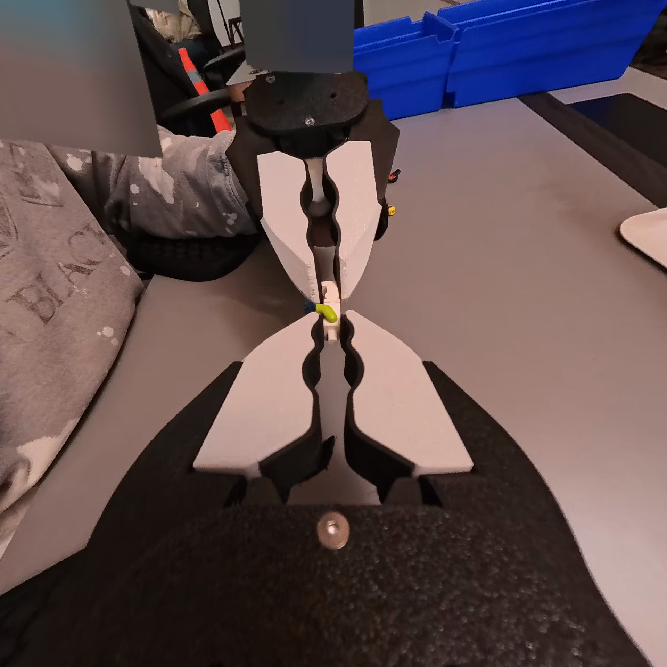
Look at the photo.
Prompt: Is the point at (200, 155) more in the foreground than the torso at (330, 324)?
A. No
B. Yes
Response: A.

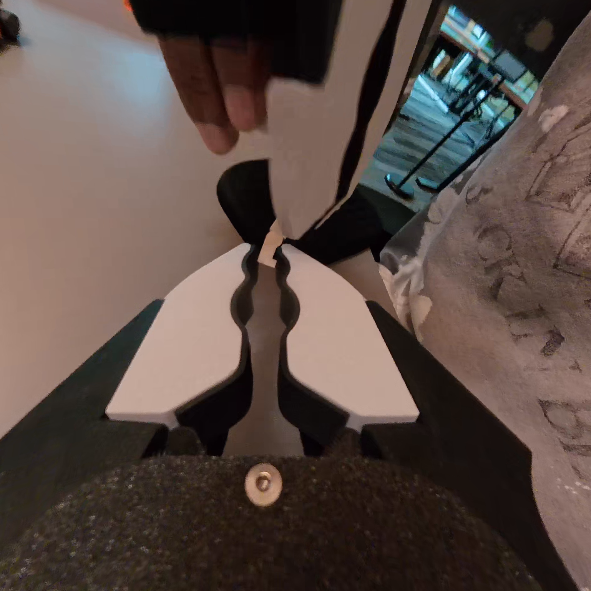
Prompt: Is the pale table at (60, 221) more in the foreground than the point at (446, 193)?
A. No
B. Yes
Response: B.

